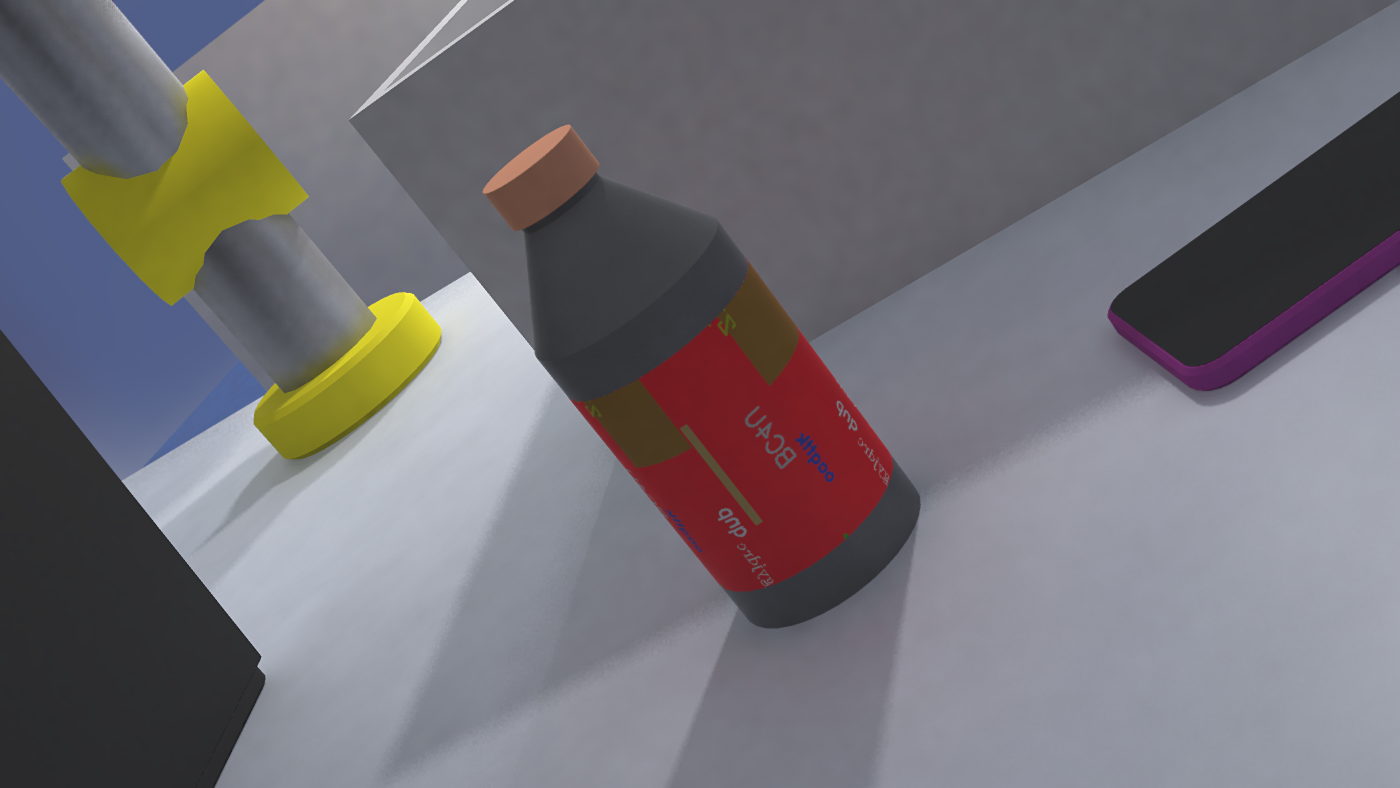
Query: Does the bottle measure less than 0.03 m from side to side?
Result: No
Query: Measure the bottle for me, longest side. Give it in m. Reply in plain English.
Result: The span of the bottle along its longest direction is 0.153 m.
Query: Give the depth of the bottle relative to the camera. Give it in m. Reply in plain English.
Result: The camera is separated from the bottle by 0.454 m.
